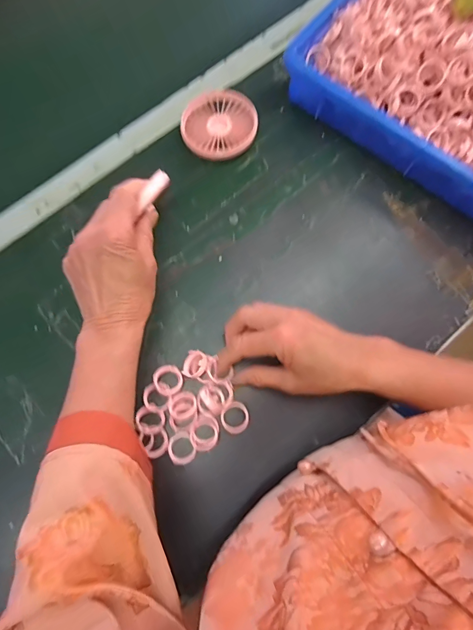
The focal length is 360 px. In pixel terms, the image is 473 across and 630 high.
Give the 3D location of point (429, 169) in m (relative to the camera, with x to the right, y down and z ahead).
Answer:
(0.207, -0.156, 0.387)

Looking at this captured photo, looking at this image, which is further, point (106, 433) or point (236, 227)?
point (236, 227)

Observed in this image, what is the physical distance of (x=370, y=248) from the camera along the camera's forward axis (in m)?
0.407

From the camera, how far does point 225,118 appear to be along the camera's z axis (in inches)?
16.71

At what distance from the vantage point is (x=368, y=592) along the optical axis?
172mm

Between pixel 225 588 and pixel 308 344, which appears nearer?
pixel 225 588

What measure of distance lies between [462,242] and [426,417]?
0.785 feet

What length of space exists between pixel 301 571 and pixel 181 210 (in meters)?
0.351

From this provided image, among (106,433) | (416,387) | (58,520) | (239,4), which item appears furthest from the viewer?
(239,4)

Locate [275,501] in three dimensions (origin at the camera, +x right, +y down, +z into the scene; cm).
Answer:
(2.8, 13.5, 26.1)

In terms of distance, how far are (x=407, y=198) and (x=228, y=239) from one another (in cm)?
21.4

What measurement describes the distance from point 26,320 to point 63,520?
0.222 meters

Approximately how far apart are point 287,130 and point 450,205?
0.209 meters

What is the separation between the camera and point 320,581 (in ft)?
0.600

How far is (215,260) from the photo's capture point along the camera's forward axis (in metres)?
0.401

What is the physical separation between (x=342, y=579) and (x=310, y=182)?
1.230 ft

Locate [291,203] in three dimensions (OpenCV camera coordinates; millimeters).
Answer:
(64, -128, 415)

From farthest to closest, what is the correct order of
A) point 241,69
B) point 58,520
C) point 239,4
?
point 239,4, point 241,69, point 58,520

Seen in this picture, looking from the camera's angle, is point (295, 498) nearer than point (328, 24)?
Yes

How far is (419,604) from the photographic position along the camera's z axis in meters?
0.157

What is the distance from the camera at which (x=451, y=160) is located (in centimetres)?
36.0

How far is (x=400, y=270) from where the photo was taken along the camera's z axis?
405mm

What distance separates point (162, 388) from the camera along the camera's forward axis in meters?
0.362
